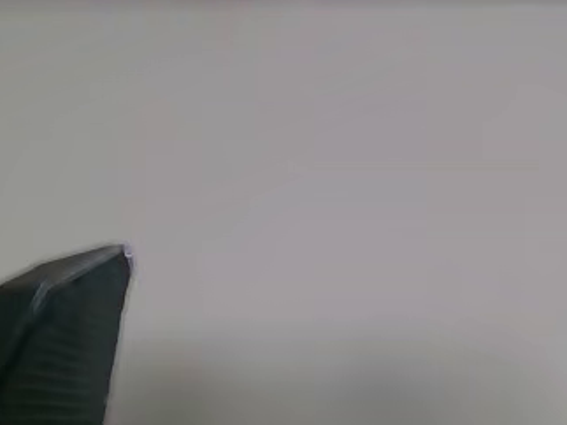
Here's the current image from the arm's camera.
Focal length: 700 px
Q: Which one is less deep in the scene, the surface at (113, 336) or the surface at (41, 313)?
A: the surface at (41, 313)
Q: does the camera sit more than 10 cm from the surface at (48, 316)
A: no
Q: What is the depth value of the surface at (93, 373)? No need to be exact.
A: approx. 8 cm
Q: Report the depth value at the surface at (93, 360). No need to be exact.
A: approx. 8 cm
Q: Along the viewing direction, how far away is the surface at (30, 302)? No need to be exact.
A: approx. 7 cm
